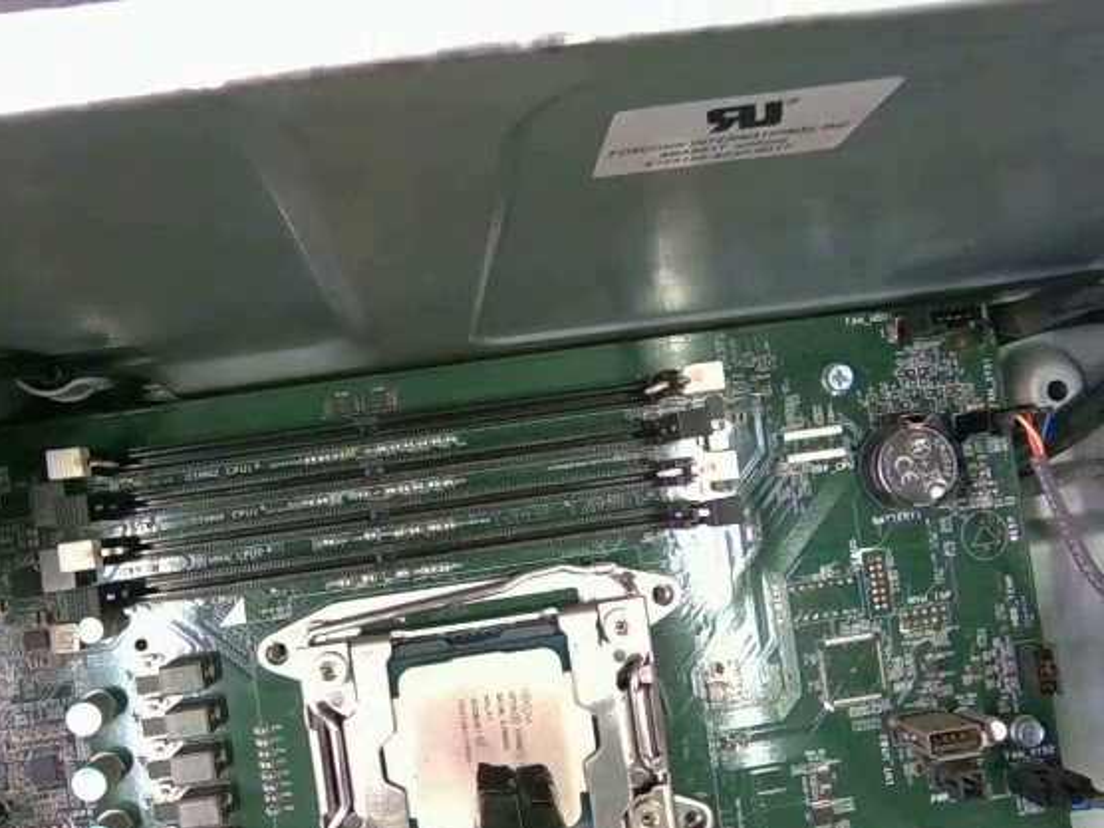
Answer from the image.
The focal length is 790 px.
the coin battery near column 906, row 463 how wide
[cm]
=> About 2.4 centimeters.
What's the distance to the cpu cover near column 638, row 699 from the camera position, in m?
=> About 0.185 meters.
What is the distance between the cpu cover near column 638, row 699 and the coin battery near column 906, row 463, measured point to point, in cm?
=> About 8.7 centimeters.
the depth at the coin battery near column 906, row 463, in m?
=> About 0.191 meters.
